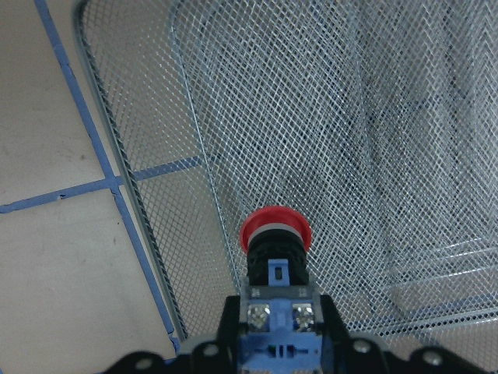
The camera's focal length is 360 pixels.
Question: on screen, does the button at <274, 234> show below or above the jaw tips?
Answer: above

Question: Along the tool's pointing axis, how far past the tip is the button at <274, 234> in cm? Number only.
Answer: 2.8

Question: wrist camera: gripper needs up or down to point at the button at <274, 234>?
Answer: up

